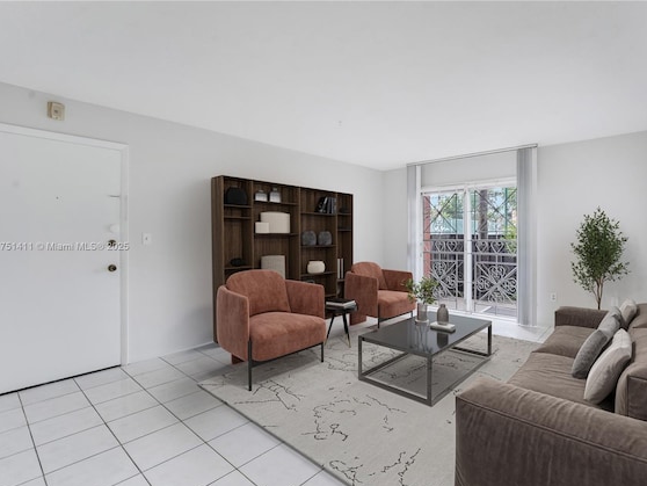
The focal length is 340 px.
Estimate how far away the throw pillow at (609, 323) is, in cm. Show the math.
Edge pixels: (618, 308), (598, 330)
Physical size ≈ 20.3 cm
Size in pixels = √((618 − 598)² + (330 − 308)²) = 30 px
Distance = focal length × physical size ÷ size in pixels = 340 × 20.3 ÷ 30 = 230.1 cm
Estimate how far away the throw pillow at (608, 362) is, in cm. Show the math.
Edge pixels: (628, 332), (589, 403)
Physical size ≈ 39.8 cm
Size in pixels = √((628 − 589)² + (403 − 332)²) = 81 px
Distance = focal length × physical size ÷ size in pixels = 340 × 39.8 ÷ 81 = 167.1 cm
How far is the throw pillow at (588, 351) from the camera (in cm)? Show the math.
Edge pixels: (603, 331), (573, 376)
Physical size ≈ 33.5 cm
Size in pixels = √((603 − 573)² + (376 − 331)²) = 54 px
Distance = focal length × physical size ÷ size in pixels = 340 × 33.5 ÷ 54 = 210.9 cm
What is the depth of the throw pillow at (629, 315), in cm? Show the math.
Edge pixels: (628, 298), (628, 328)
Physical size ≈ 23.5 cm
Size in pixels = 328 − 298 = 30 px
Distance = focal length × physical size ÷ size in pixels = 340 × 23.5 ÷ 30 = 266.3 cm
